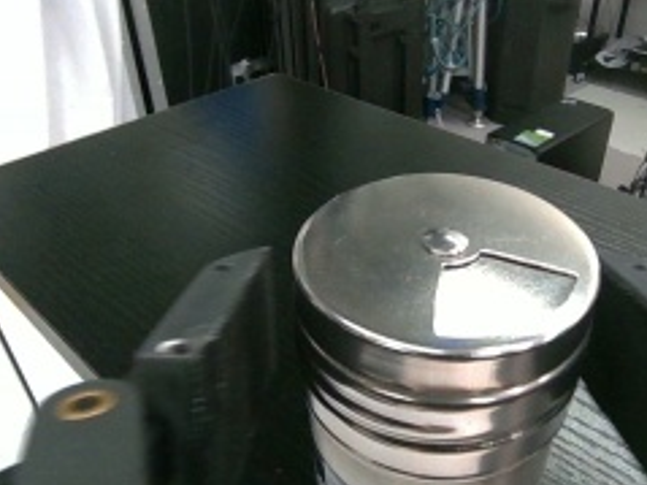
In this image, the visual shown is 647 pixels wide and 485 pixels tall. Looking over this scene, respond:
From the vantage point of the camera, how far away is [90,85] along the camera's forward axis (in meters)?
1.711

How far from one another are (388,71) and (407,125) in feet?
5.867

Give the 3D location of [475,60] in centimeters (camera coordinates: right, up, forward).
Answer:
(60.6, 72.0, 231.3)

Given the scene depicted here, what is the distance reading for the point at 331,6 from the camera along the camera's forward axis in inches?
71.66

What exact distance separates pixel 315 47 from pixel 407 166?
158.2cm

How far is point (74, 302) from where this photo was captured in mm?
196

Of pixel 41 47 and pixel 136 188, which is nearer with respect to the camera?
pixel 136 188

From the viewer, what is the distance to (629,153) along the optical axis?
222.2 centimetres

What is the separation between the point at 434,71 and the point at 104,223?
7.016 feet

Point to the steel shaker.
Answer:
(442, 342)

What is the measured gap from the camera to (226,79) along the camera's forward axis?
2.054 metres

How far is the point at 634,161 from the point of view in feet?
7.096

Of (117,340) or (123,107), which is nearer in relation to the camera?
(117,340)

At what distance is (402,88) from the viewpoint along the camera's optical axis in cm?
208.7

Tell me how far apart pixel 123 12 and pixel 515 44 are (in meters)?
1.402

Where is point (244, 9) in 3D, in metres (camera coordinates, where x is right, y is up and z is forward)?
(-0.254, 0.769, 1.989)

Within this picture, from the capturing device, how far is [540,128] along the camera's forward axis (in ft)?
5.191

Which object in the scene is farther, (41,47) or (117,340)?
(41,47)
